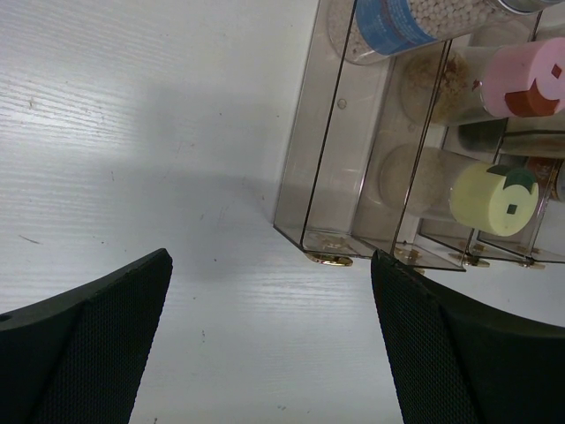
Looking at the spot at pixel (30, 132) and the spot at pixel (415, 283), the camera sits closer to the spot at pixel (415, 283).
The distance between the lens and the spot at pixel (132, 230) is 0.253 metres.
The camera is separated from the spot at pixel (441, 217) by 0.269 metres.
